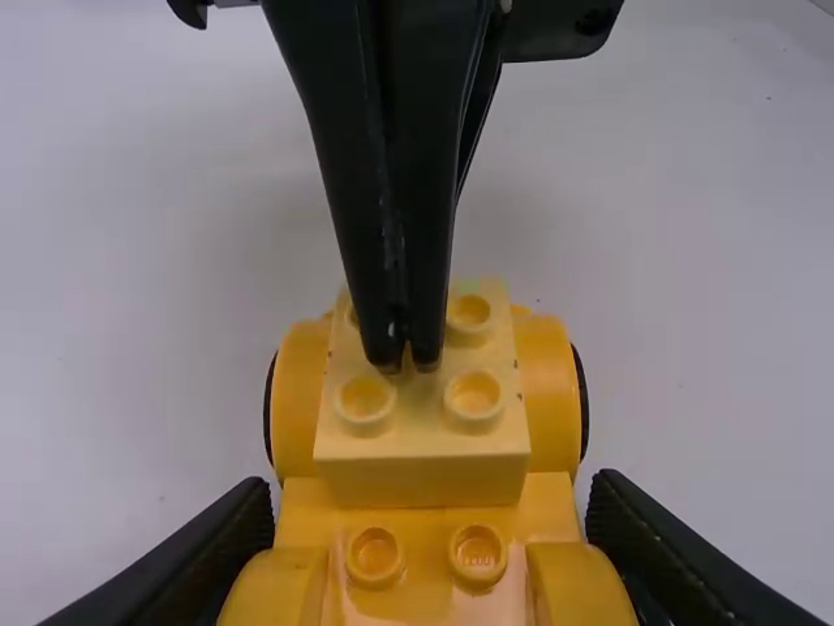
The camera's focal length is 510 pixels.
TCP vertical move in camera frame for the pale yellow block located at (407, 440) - Up.
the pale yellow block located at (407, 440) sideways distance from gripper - 0.3cm left.
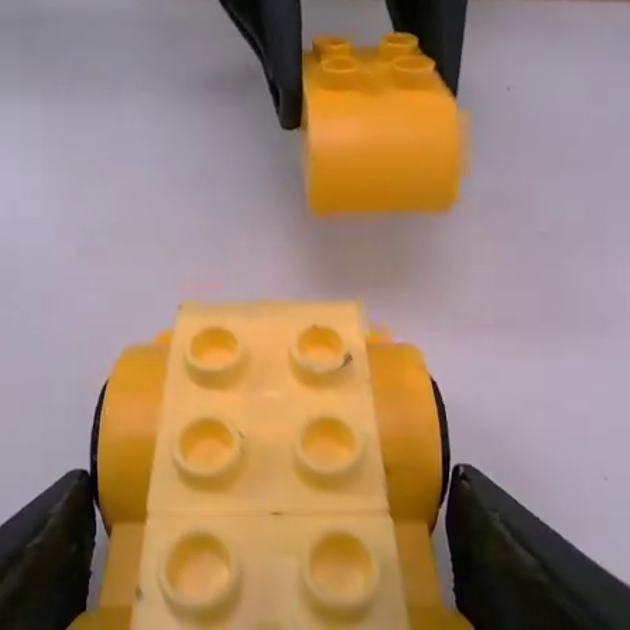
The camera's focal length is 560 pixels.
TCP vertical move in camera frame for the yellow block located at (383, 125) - Up.
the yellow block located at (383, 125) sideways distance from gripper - 2.2cm right.
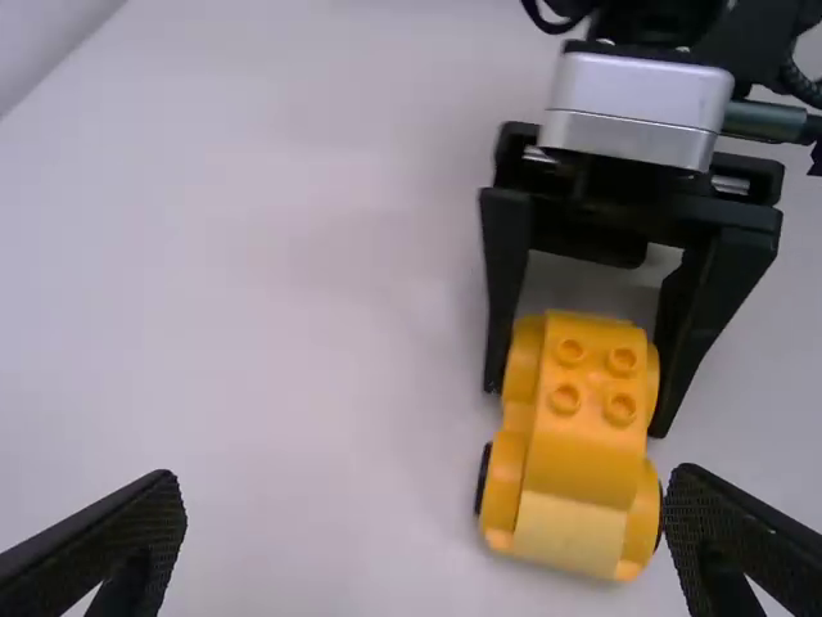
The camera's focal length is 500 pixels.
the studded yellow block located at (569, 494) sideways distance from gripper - 4.6cm right.
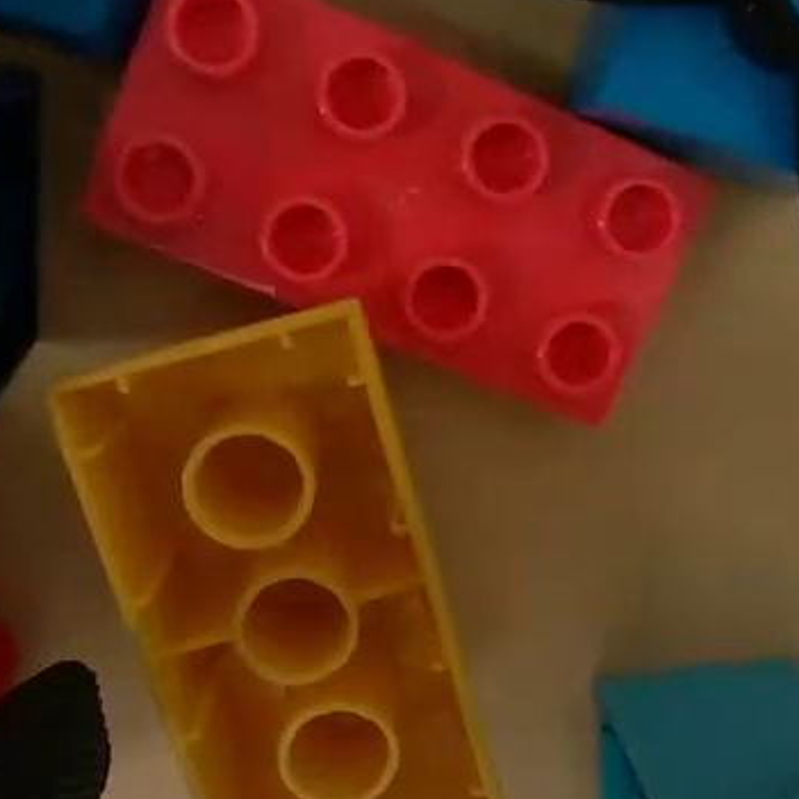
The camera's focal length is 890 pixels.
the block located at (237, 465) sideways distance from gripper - 2.5cm left.
